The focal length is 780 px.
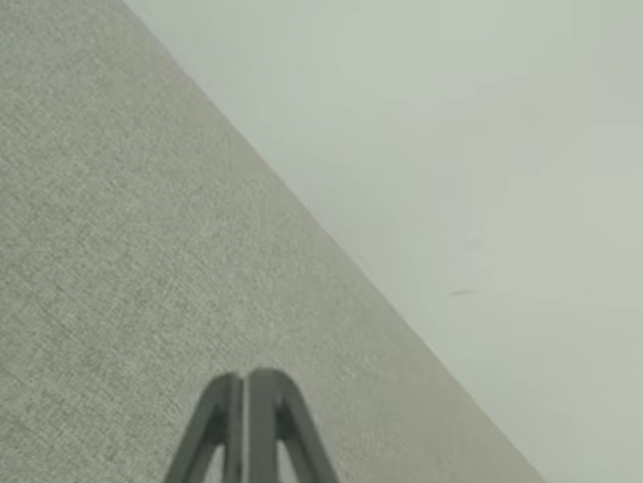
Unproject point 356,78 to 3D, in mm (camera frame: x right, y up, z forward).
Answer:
(24, 119, 612)

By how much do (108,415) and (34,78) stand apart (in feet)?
0.59

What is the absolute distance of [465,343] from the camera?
27.48 inches

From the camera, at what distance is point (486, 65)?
61.1cm

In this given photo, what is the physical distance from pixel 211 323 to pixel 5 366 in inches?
4.91

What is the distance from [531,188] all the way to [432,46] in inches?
5.38

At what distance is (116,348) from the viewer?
27.4cm

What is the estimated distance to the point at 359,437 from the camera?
38.8cm

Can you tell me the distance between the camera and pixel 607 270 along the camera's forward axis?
0.67m

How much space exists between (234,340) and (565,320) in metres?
0.42

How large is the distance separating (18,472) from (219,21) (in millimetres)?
451

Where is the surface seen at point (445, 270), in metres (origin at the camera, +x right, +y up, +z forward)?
(0.103, -0.027, 0.671)

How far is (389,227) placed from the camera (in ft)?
2.15

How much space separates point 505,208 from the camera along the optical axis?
0.65 m

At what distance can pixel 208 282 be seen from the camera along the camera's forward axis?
0.36 m

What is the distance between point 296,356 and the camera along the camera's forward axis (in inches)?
15.12

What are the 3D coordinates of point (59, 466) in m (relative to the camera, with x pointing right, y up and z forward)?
(-0.079, -0.067, 0.219)
